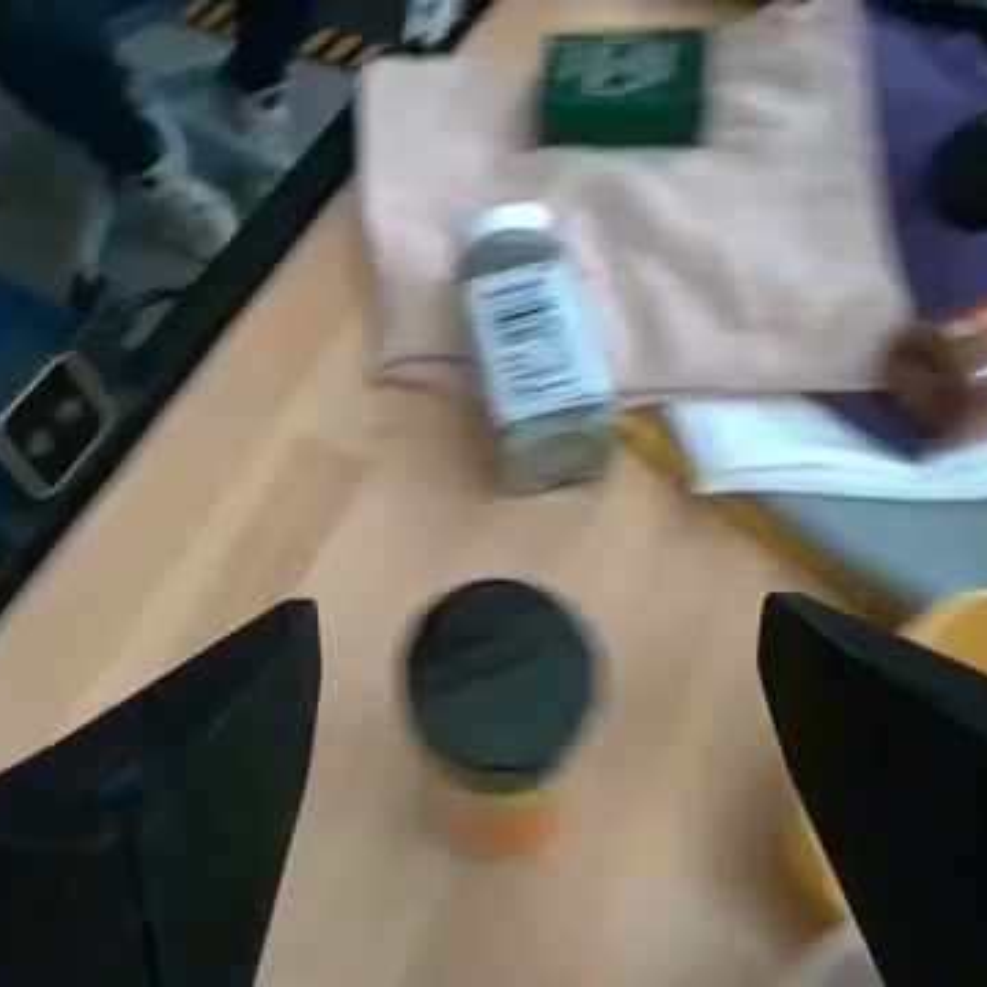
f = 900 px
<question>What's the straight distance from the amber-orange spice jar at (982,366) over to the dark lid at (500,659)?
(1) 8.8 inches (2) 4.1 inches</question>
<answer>(1)</answer>
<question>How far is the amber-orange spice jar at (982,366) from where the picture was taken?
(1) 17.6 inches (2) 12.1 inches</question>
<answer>(2)</answer>
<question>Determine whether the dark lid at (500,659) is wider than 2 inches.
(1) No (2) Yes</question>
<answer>(1)</answer>
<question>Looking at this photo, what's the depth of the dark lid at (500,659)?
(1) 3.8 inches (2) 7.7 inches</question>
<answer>(2)</answer>
